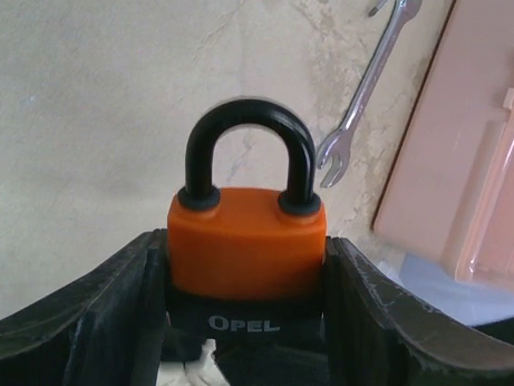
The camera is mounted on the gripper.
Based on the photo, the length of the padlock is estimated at 2.5 in.
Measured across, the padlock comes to 1.6 in.
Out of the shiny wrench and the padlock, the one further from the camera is the shiny wrench.
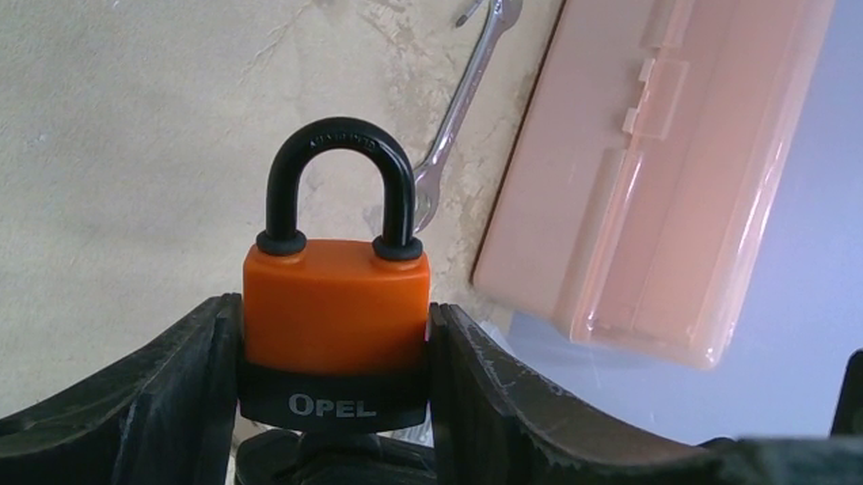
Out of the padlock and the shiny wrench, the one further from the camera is the shiny wrench.
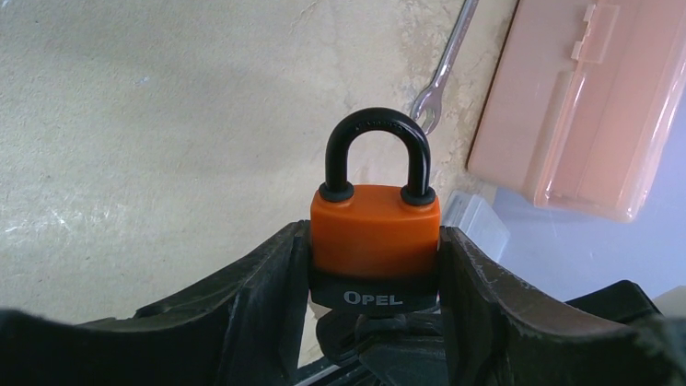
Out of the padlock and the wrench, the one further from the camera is the wrench.
